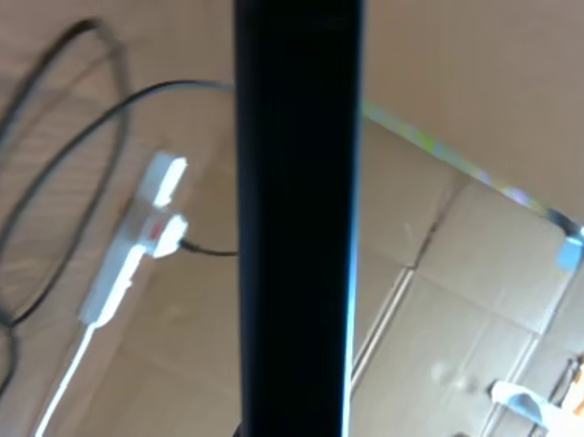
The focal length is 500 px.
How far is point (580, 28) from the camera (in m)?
0.453
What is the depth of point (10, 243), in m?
0.306
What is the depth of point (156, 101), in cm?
45.1
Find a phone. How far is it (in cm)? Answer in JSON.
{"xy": [295, 223], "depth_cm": 5.0}
